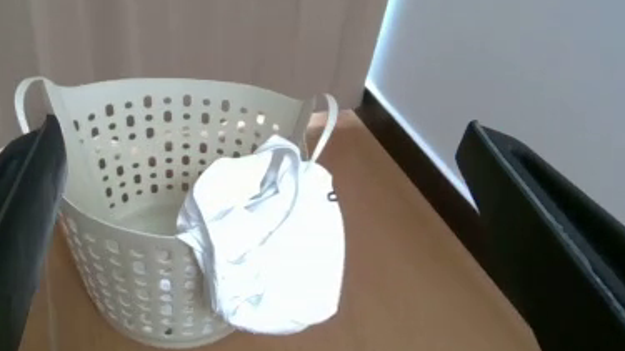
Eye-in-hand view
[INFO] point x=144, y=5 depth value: 1.04 metres
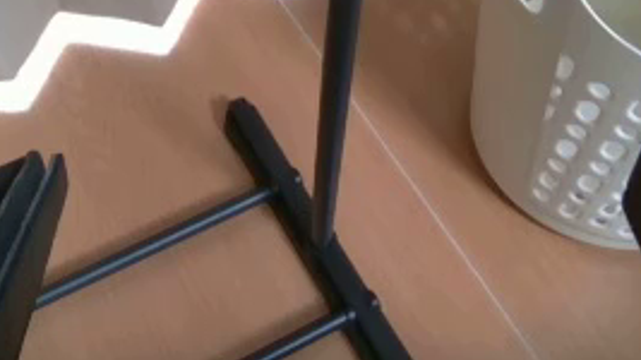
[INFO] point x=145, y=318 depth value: 0.81 metres
